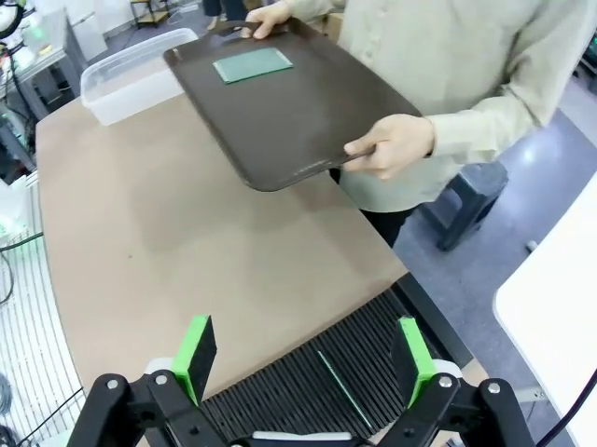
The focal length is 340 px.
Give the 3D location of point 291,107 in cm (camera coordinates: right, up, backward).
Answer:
(-1.1, 18.6, -47.9)

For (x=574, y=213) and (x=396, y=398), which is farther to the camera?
(x=574, y=213)

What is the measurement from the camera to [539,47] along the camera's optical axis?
13.21 inches

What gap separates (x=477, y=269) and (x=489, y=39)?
1.32m

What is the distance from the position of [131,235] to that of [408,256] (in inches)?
48.48

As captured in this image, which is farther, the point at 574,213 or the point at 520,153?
the point at 520,153

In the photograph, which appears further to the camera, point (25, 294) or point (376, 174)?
point (25, 294)

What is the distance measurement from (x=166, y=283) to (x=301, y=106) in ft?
1.22

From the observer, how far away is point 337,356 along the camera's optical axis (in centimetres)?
48.1

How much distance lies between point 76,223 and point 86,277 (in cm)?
13.4

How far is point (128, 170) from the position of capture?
0.66m

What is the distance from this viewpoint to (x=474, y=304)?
137.8cm

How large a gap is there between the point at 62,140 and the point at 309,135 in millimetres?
713

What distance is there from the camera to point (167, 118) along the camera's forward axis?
0.74 metres

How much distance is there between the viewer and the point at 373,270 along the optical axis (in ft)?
1.85

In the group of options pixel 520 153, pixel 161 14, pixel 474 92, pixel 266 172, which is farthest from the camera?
pixel 161 14

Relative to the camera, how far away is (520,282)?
0.55m

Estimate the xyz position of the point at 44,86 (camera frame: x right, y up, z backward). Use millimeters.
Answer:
(-1731, 987, -1646)

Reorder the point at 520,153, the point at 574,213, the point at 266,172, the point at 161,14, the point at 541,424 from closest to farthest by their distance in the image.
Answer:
the point at 266,172, the point at 574,213, the point at 541,424, the point at 520,153, the point at 161,14

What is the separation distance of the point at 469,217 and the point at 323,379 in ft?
3.73

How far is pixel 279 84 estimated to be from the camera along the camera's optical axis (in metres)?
0.51

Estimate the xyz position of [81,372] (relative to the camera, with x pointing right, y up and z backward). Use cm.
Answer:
(-38.2, -24.8, -46.4)

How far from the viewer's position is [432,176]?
609 mm
